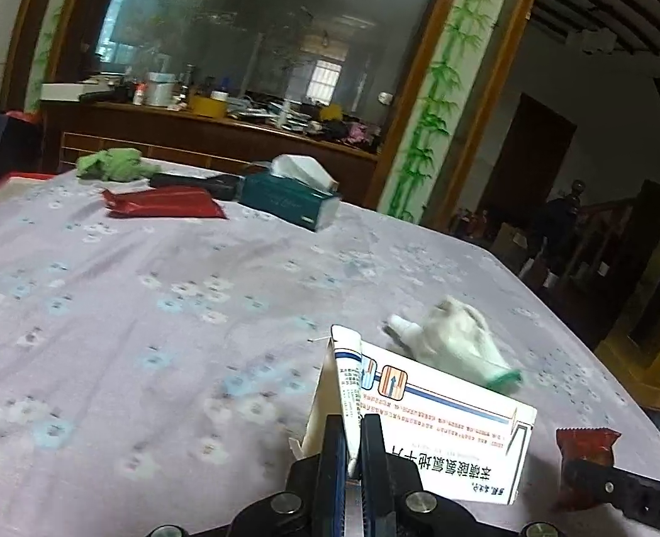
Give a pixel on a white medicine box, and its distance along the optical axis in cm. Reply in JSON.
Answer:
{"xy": [442, 440], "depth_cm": 13.7}

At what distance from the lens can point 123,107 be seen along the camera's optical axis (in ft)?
3.363

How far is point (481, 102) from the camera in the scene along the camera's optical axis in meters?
1.144

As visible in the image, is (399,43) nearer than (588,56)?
Yes

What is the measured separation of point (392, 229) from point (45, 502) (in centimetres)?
70.1

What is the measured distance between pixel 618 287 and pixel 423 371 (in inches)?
135.24

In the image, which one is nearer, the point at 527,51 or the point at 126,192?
the point at 126,192

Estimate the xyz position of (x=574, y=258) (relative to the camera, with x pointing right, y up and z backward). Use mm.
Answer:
(2159, 159, -2967)

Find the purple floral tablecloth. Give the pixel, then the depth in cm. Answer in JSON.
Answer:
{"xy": [104, 346], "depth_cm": 23.9}

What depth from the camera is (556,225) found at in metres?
2.865

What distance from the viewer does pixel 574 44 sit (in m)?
2.769

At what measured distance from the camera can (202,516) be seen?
0.152 metres

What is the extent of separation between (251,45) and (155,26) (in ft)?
1.256

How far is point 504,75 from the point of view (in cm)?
109.3

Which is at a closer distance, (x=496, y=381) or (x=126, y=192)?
(x=496, y=381)

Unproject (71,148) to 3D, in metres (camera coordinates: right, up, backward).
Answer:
(-0.879, 0.443, -1.065)

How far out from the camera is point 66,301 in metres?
0.268

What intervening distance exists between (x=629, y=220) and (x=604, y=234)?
0.354 metres

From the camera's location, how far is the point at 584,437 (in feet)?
0.654
